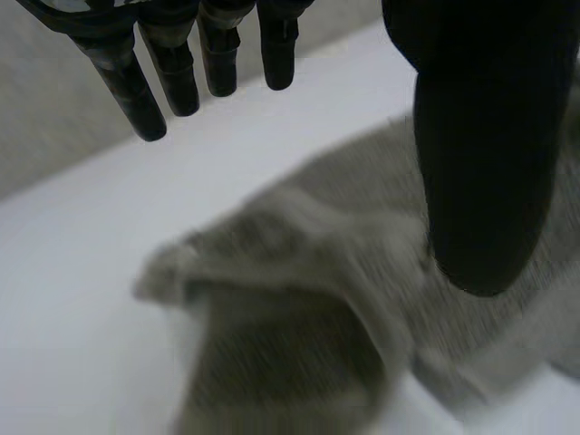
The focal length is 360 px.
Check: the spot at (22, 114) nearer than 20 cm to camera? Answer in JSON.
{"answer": false}
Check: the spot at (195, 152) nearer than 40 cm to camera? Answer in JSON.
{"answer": false}
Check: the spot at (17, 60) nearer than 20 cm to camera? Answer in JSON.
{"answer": false}
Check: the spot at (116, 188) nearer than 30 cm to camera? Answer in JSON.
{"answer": false}
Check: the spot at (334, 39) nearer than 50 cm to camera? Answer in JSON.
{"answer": false}
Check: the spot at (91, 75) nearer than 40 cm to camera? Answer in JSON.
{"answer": false}
